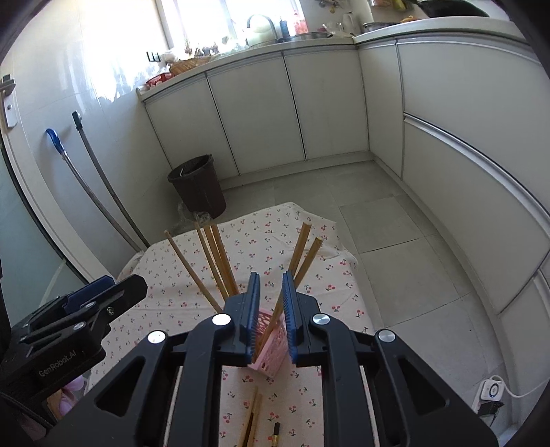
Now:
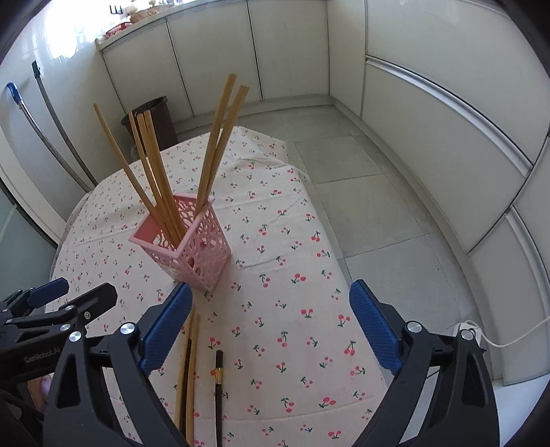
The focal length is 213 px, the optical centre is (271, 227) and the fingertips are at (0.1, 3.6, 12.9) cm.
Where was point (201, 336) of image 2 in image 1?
[262, 411]
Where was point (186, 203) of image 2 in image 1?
[261, 318]
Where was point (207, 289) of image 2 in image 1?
[270, 376]
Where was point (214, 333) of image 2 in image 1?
[273, 409]
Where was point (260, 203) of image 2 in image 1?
[316, 298]
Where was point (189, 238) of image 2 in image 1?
[265, 352]
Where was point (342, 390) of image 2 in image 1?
out of view
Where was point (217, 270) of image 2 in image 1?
[279, 361]
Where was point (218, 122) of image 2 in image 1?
[297, 255]
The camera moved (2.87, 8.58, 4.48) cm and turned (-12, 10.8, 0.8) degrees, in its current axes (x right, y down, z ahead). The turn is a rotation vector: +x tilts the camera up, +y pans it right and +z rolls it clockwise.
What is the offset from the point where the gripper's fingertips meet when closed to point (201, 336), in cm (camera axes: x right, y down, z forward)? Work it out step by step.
Match in image 1: (262, 411)
Lens distortion: too large to triangulate
Estimated depth: about 22.1 cm
Right of the camera: about -8.4 cm
Down from the camera: about 13.1 cm
Offset = (right, down, depth) - fingertips = (-8.4, 13.1, 22.1) - (0.1, 3.6, 12.9) = (-8.5, 9.5, 9.2) cm
If I closed now, would that point be between the fingertips? no
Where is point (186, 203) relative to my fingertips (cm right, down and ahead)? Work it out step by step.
Match in image 1: (261, 318)
Lens distortion: too large to triangulate
Estimated depth: about 23.1 cm
Right of the camera: about -9.9 cm
Down from the camera: about -2.7 cm
Offset = (right, down, depth) - fingertips = (-9.9, -2.7, 23.1) - (0.1, 3.6, 12.9) = (-10.0, -6.3, 10.2) cm
If I closed now, would that point be between the fingertips? no
